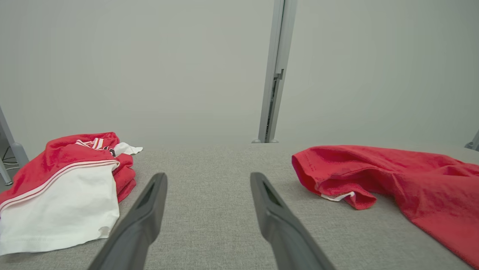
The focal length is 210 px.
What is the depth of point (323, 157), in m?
0.29
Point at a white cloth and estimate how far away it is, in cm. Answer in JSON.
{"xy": [65, 218], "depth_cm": 23.9}
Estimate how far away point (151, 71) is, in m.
0.70
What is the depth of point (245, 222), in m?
0.26
